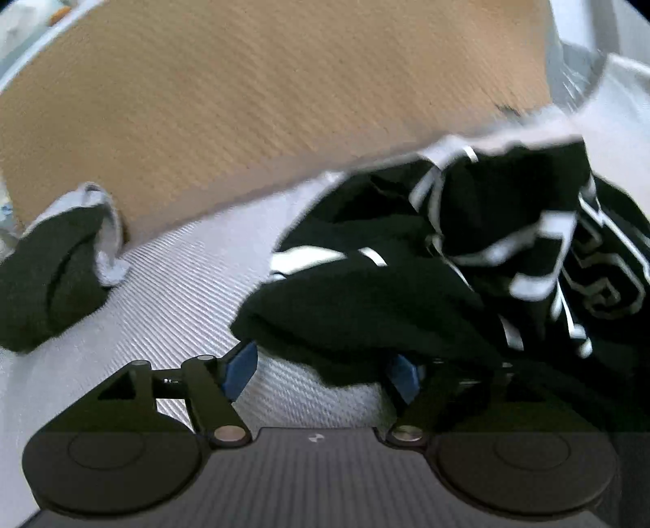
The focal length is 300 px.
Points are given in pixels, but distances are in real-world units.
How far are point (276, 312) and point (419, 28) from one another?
0.418 m

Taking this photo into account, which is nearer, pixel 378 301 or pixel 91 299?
pixel 378 301

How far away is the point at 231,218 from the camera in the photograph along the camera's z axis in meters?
0.328

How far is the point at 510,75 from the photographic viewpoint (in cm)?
34.3

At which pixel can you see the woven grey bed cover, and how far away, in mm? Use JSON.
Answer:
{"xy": [170, 284], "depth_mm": 266}

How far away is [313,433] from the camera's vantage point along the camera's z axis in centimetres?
6.3

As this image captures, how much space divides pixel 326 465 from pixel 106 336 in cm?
28.0

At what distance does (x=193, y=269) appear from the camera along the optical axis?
10.73 inches

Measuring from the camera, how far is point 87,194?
28.3 centimetres

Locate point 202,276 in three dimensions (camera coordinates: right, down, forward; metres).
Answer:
(-0.113, -0.003, 0.260)

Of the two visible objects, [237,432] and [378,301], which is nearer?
[237,432]

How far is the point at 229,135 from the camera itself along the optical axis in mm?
357

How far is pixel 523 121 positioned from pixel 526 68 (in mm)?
116

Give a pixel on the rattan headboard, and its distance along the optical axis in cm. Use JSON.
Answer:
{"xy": [243, 122], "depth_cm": 35.3}

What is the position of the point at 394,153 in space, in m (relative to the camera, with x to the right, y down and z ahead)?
(0.081, -0.161, 0.366)

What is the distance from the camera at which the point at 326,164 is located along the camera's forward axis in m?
0.375

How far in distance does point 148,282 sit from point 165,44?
0.313 m

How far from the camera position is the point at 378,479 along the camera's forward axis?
0.049m
